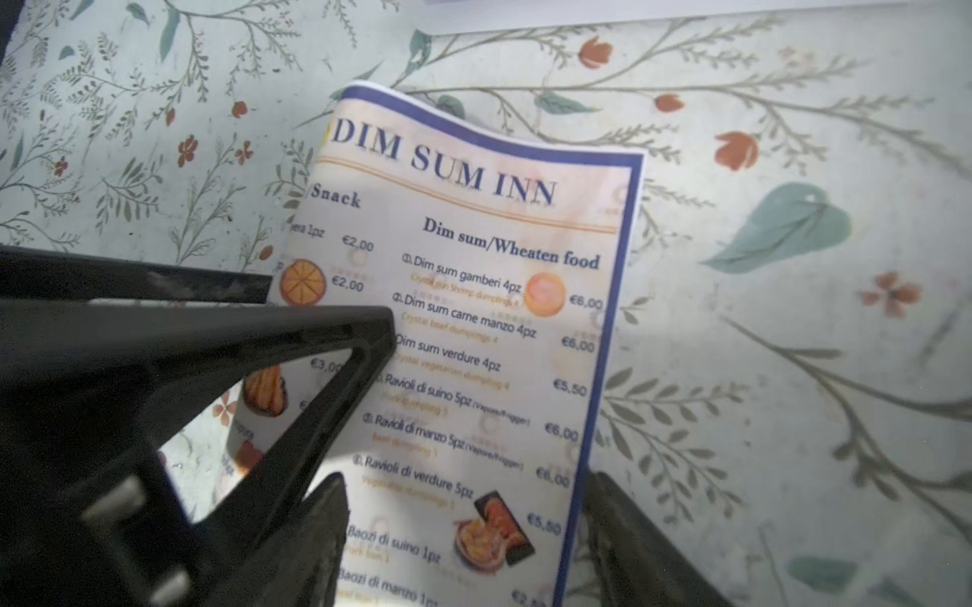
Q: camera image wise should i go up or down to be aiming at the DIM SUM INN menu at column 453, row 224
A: up
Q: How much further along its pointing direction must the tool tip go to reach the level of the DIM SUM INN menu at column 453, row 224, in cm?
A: 5.9 centimeters
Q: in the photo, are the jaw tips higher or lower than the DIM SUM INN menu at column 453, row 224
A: lower
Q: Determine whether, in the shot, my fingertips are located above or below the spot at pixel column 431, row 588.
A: above
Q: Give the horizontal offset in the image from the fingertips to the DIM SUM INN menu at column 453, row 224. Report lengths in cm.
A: left by 0.7 centimeters
